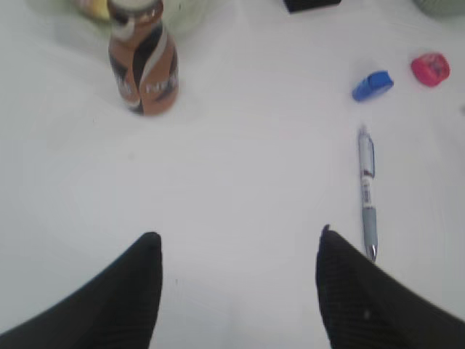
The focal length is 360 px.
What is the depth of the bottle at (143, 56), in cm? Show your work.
True size ≈ 5.4 cm
Endpoints: (110, 57), (176, 56)
Apparent size = √((176 - 110)² + (57 - 56)²) = 66 px
Depth = focal length · true size / apparent size = 360 · 5.4 / 66 = 29.5 cm
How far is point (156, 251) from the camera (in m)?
0.11
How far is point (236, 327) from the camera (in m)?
0.32
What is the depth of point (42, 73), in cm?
37.2
